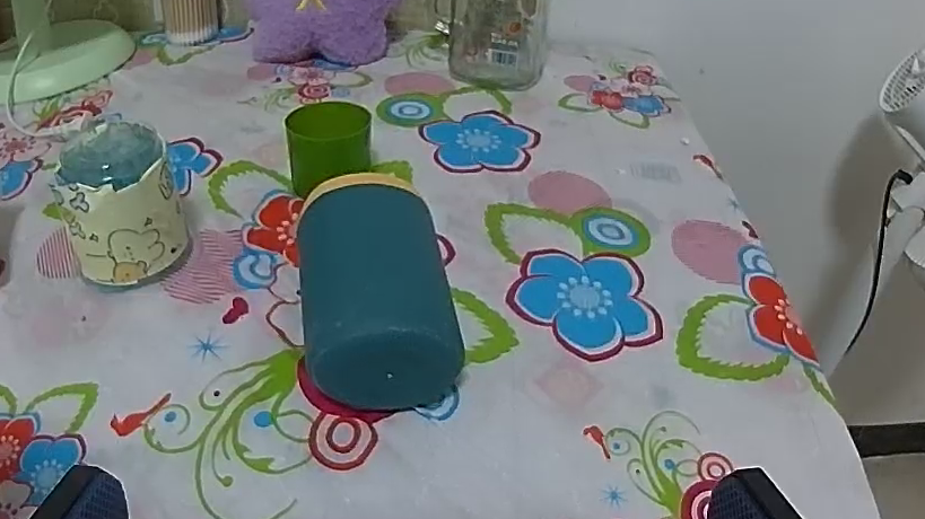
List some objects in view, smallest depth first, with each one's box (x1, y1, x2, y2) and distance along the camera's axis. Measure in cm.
teal cylindrical container: [297, 173, 465, 411], 26.3 cm
green plastic cup: [285, 102, 372, 197], 39.0 cm

